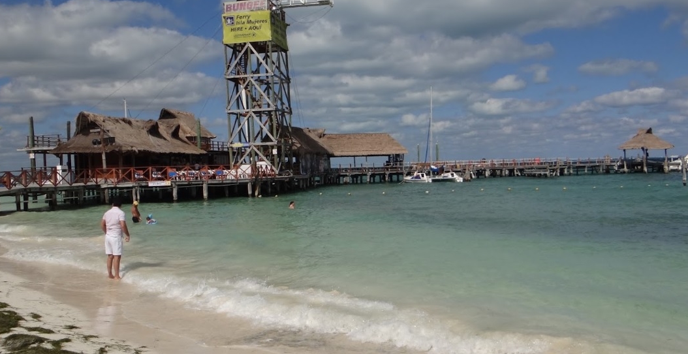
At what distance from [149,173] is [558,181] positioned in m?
41.8

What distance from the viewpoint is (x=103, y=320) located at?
7294 millimetres

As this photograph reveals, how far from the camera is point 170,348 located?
6155 mm

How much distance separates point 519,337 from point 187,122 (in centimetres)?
4072

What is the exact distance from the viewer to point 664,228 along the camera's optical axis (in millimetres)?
18073

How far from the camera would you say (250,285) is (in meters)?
9.83

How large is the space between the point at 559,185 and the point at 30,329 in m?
48.9

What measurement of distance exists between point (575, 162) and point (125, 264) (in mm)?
66772

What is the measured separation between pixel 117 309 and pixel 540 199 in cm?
2886

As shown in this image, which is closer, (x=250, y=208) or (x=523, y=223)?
(x=523, y=223)

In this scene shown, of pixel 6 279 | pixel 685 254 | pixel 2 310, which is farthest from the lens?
pixel 685 254

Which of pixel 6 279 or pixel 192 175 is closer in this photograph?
pixel 6 279

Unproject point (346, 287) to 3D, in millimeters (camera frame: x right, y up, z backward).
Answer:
(42, -2036, -9702)

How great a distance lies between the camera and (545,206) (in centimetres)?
2776

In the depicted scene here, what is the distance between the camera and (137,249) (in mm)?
14728

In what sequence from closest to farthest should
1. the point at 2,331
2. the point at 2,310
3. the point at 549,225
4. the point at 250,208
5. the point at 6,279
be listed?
the point at 2,331
the point at 2,310
the point at 6,279
the point at 549,225
the point at 250,208

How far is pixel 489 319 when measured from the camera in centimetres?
761

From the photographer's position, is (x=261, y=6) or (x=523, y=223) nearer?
(x=523, y=223)

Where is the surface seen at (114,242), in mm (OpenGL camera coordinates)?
(-4409, -1259, -10132)

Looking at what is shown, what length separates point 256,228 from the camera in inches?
752

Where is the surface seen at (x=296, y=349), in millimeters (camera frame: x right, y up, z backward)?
(-567, -2069, -6330)

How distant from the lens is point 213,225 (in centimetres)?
2024

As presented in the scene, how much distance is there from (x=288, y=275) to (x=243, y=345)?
172 inches
